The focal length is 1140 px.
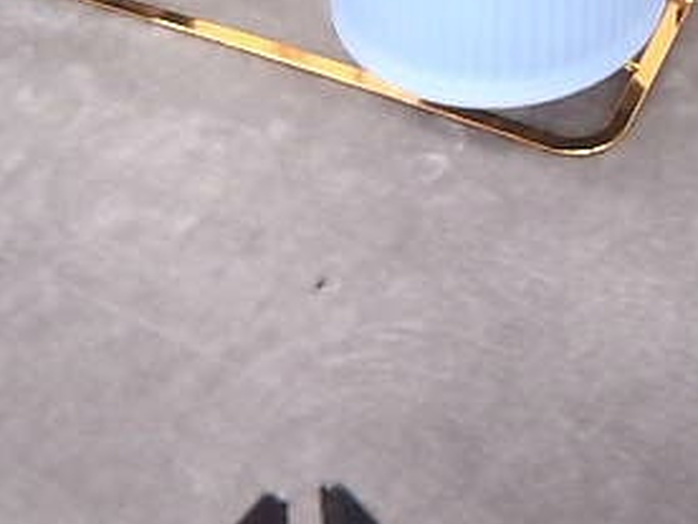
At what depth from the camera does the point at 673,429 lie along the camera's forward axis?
0.858ft

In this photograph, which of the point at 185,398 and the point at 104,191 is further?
the point at 104,191

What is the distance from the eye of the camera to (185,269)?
0.31m

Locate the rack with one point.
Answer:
(335, 64)

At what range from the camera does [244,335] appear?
0.29 meters

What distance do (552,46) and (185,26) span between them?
14.1cm

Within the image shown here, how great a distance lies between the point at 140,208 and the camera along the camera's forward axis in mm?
321

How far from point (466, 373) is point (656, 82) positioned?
4.05 inches

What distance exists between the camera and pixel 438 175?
0.31 metres

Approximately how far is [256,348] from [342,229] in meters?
0.04

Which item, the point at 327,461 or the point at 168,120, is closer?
the point at 327,461

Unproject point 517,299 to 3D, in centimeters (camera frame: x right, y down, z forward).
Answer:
(4.2, 0.9, 28.6)

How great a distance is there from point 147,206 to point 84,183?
2.3 centimetres

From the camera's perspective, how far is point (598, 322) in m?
0.28

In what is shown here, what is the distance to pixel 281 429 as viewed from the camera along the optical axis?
0.28 metres

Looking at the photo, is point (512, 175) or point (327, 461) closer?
point (327, 461)

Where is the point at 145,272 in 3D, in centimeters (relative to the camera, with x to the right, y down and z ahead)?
(-5.5, 0.3, 30.9)

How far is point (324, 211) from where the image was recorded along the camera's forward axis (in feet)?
1.02
